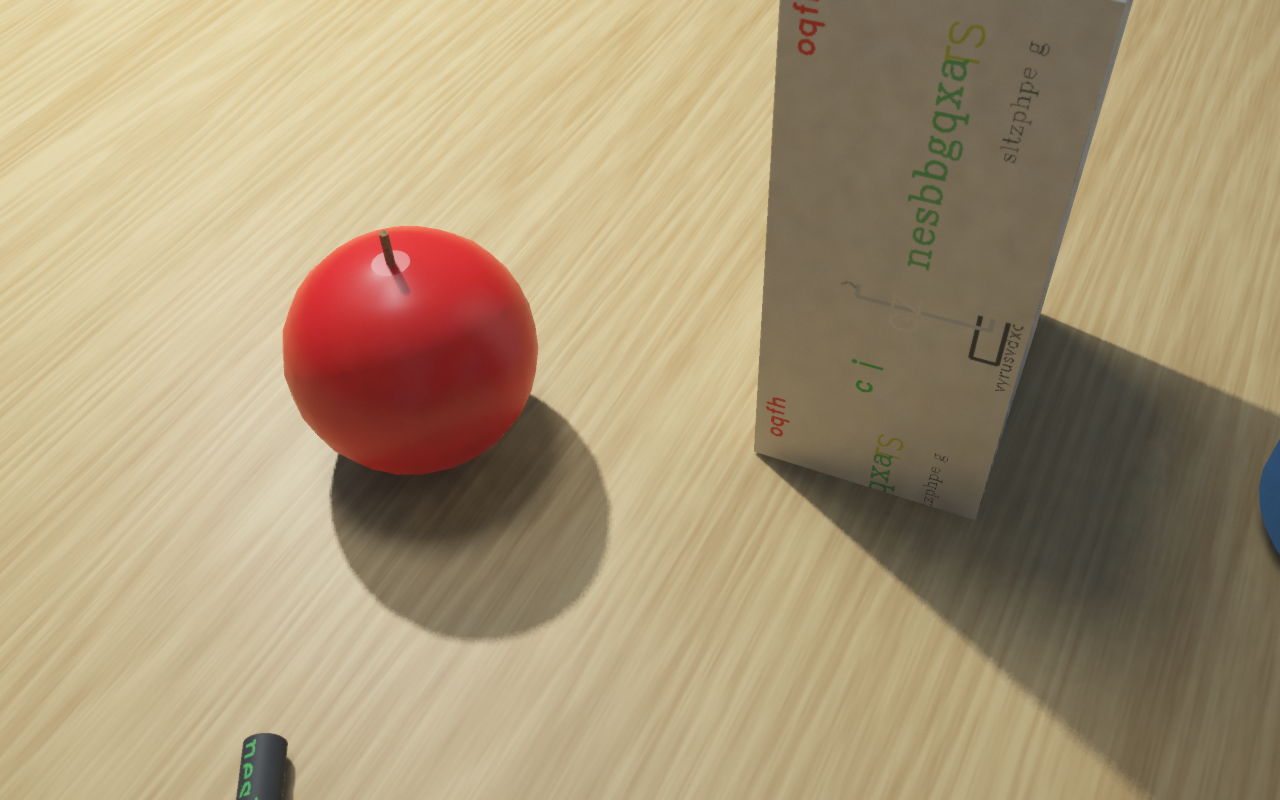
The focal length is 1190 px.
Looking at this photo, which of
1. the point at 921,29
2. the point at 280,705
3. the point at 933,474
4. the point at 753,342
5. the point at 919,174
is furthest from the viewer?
the point at 753,342

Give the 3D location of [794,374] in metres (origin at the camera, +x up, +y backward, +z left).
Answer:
(0.007, -0.322, -0.042)

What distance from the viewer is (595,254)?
416 mm

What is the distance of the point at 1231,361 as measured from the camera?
371 mm

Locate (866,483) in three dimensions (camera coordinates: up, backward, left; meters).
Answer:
(-0.024, -0.341, -0.065)

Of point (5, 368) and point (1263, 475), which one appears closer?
point (1263, 475)

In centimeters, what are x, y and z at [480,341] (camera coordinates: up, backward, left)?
(1.5, -31.3, 4.2)

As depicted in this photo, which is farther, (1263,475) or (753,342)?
(753,342)

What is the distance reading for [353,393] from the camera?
1.011 ft

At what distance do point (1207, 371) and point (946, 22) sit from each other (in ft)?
0.622

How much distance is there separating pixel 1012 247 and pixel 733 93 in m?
0.238

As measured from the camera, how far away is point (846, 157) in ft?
0.870

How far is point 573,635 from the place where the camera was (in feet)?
1.027

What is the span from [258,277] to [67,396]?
74 millimetres

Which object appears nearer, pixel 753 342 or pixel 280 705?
pixel 280 705

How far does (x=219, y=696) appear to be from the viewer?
0.999 feet

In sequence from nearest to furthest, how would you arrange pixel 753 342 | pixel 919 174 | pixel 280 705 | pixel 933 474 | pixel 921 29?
pixel 921 29 → pixel 919 174 → pixel 280 705 → pixel 933 474 → pixel 753 342

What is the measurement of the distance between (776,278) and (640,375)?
86 mm

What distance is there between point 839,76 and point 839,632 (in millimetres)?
143

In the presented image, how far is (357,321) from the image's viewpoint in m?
0.307

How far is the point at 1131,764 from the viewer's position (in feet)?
0.932

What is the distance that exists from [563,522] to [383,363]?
0.070 metres

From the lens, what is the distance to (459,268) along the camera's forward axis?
1.045 ft
